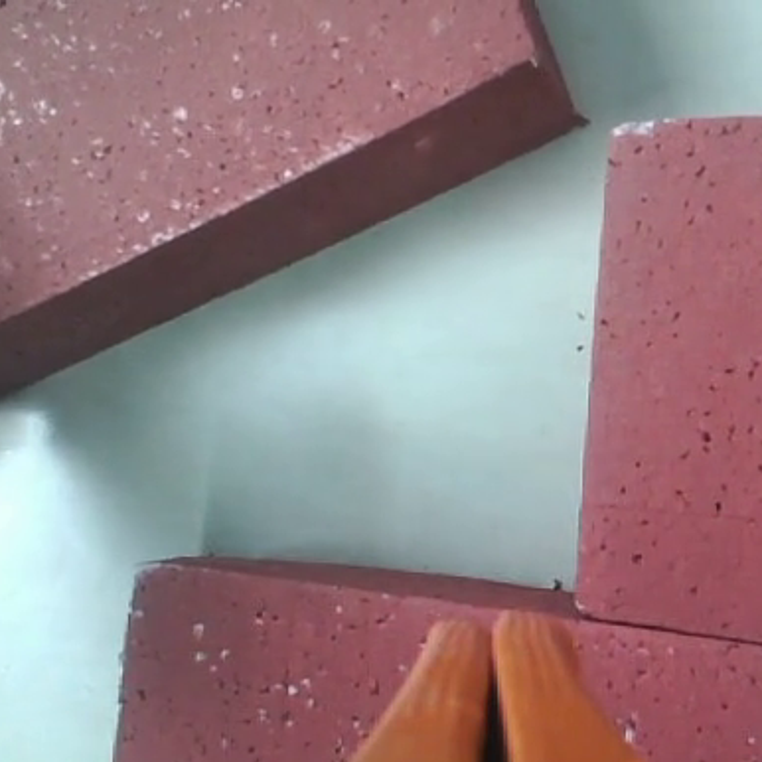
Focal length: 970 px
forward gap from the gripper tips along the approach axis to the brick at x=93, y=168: 8 inches
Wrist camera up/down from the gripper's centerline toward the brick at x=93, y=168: up
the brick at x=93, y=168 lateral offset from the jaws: left 5 inches
